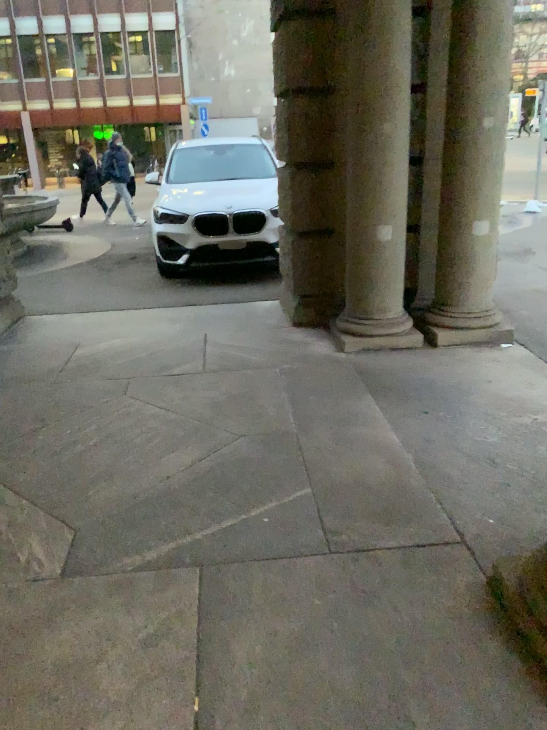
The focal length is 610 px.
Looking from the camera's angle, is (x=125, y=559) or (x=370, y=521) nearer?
(x=125, y=559)

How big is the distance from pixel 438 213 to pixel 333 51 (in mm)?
1397

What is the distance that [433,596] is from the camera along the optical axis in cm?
202

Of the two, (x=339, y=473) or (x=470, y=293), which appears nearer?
(x=339, y=473)

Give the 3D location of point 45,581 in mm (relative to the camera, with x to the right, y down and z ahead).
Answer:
(-802, 794, 2146)

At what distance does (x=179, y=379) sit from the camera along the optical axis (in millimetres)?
3926

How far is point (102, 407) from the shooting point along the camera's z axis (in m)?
3.56

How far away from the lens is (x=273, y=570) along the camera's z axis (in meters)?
2.17

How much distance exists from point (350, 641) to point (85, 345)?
3.37m

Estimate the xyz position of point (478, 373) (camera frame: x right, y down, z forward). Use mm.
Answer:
(1309, 105, 3850)

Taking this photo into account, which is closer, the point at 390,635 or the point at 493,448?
the point at 390,635

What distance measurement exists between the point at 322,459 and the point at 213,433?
63cm

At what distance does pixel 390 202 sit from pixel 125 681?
10.9ft

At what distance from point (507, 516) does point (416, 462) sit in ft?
1.73

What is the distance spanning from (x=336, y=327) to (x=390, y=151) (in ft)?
4.31

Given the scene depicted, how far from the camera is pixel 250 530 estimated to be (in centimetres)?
239

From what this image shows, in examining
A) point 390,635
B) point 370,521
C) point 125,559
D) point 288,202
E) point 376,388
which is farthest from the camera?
point 288,202

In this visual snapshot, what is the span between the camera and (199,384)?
3.83m

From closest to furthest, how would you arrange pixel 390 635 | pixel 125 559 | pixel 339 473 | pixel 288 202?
1. pixel 390 635
2. pixel 125 559
3. pixel 339 473
4. pixel 288 202

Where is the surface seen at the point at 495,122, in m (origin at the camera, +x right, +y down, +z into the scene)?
(1.46, -1.53, 3.96)

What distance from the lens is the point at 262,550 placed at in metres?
2.28

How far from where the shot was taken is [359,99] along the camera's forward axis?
13.2ft

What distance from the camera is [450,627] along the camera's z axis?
6.19 ft
